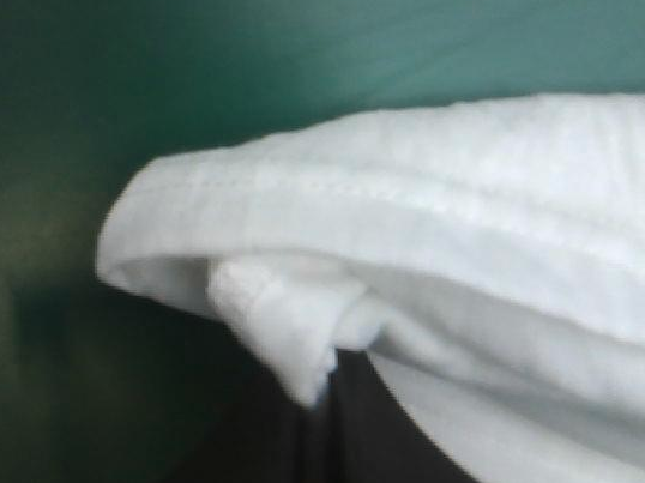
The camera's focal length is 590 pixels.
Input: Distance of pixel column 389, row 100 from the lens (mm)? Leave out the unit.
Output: 112
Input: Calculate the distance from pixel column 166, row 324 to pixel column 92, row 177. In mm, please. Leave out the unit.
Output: 32
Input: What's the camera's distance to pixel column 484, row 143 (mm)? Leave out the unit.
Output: 113
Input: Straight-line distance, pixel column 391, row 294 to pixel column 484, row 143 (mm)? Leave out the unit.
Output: 34
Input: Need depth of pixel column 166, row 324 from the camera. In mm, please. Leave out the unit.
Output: 119
